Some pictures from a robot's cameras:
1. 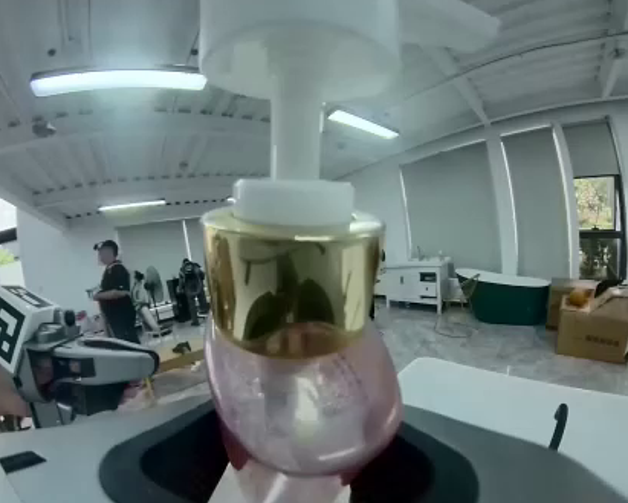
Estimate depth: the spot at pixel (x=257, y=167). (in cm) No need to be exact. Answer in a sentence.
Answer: It's 414 cm away.
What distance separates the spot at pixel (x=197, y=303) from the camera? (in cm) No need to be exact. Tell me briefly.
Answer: Close to 421 cm.
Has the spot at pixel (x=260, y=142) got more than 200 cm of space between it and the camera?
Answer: Yep
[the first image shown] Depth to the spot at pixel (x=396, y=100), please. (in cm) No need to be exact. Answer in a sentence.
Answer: It's 260 cm away.
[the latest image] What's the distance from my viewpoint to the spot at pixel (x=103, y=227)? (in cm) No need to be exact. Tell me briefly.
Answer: Approximately 393 cm.
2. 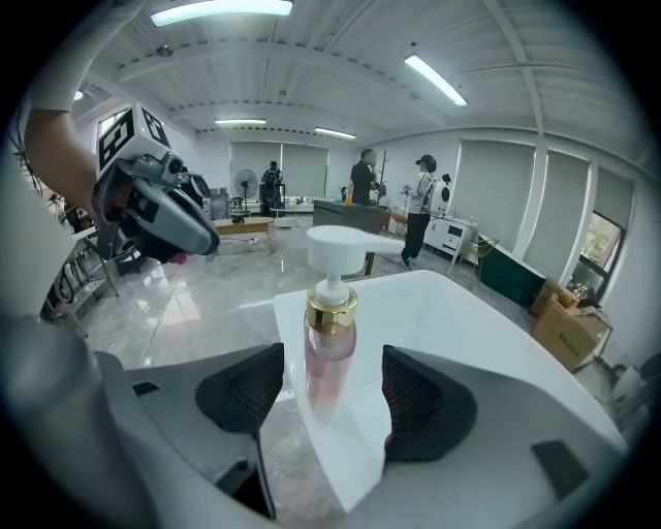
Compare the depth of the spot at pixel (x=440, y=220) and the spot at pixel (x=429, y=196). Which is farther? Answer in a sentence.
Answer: It's the spot at pixel (x=440, y=220).
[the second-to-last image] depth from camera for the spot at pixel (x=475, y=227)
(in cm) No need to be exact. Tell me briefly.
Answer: Estimated at 346 cm.
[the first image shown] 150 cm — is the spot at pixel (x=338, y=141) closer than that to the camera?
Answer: Nope
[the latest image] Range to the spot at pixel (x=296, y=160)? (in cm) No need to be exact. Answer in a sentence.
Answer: That's 470 cm.
